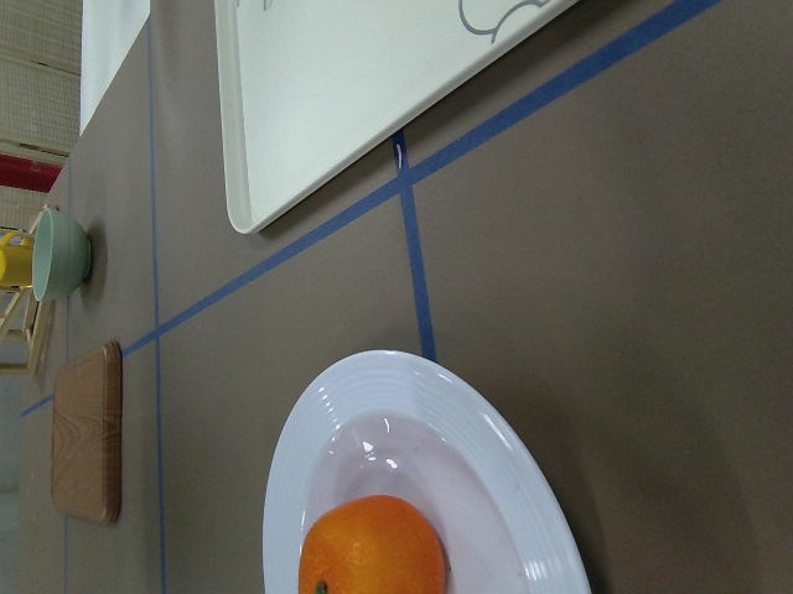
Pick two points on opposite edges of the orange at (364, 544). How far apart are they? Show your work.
True size ≈ 6.3 cm
Opposite edges: (304, 544), (441, 544)
Size in the image = 441 - 304 = 137 px
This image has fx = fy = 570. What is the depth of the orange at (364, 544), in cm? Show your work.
Distance from the camera = focal length × true size / size in the image = 570 × 6.3 / 137 = 26.2 cm
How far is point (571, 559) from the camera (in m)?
0.195
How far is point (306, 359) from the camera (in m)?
0.391
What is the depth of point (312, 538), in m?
0.259
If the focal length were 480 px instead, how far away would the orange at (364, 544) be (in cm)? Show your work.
Distance from the camera = focal length × true size / size in the image = 480 × 6.3 / 137 = 22.1 cm
